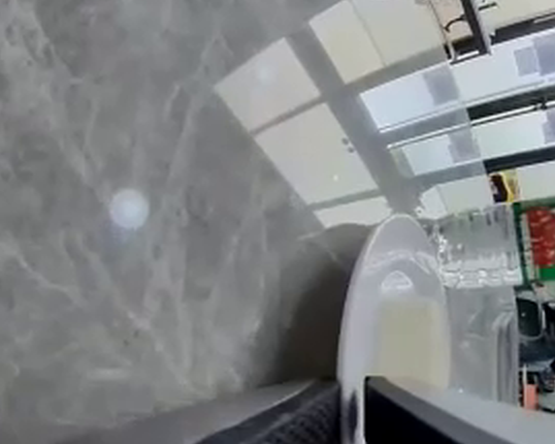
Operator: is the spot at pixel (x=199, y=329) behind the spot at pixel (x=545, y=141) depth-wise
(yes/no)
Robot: no
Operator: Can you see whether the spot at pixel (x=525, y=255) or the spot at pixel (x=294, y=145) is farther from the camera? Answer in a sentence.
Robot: For the spot at pixel (x=525, y=255) versus the spot at pixel (x=294, y=145), the deeper object is the spot at pixel (x=525, y=255).
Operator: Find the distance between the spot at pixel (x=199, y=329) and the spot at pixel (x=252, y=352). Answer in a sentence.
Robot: As the crow flies, the spot at pixel (x=199, y=329) to the spot at pixel (x=252, y=352) is 0.8 inches.
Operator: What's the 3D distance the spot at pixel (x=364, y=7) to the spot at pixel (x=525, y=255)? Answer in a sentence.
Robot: The straight-line distance between the spot at pixel (x=364, y=7) and the spot at pixel (x=525, y=255) is 8.5 inches.
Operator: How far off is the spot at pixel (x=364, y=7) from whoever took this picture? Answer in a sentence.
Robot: The distance between the lens and the spot at pixel (x=364, y=7) is 7.9 inches.
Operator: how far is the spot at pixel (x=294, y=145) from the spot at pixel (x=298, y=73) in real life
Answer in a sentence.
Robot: The segment joining the spot at pixel (x=298, y=73) and the spot at pixel (x=294, y=145) has a length of 1.5 inches.
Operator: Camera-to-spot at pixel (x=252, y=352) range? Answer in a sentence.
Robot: The distance between the lens and the spot at pixel (x=252, y=352) is 3.8 inches.
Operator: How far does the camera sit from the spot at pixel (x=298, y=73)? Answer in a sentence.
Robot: The z-distance from the camera to the spot at pixel (x=298, y=73) is 5.3 inches.
